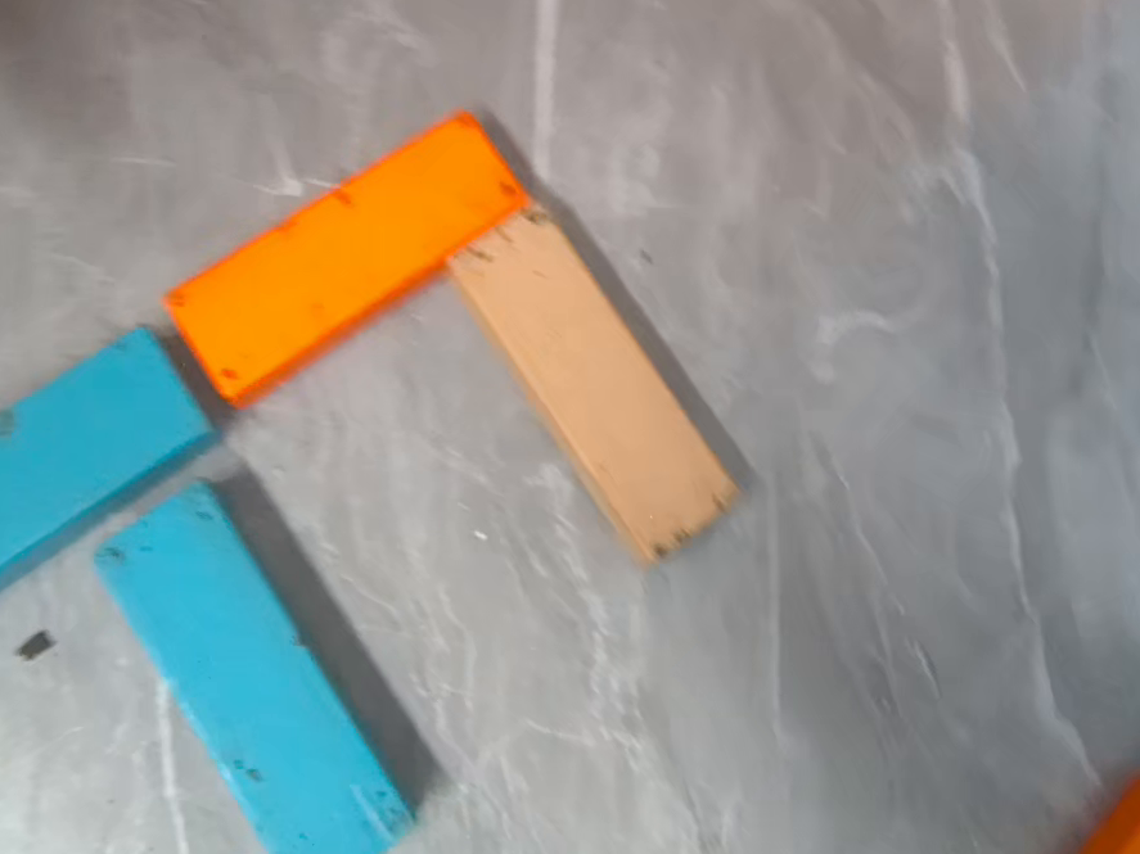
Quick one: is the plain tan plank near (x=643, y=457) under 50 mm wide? yes
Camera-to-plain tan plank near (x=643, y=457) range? 216 mm
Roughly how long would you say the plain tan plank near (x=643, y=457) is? 88 mm
